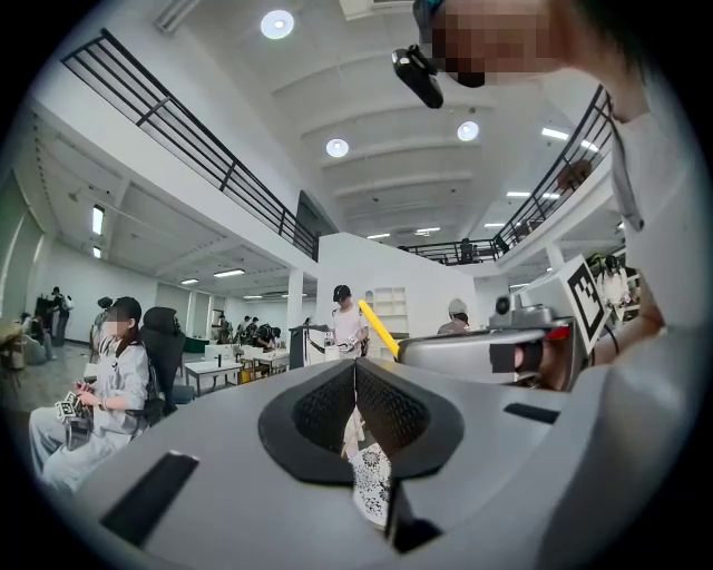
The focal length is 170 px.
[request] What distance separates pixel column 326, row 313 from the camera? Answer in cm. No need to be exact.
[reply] 385
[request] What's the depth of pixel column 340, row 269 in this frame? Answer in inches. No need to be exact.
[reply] 161
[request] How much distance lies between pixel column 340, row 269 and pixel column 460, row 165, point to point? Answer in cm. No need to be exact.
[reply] 508
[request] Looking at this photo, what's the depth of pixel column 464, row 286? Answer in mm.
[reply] 3373
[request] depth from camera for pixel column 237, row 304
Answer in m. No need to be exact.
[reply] 5.38
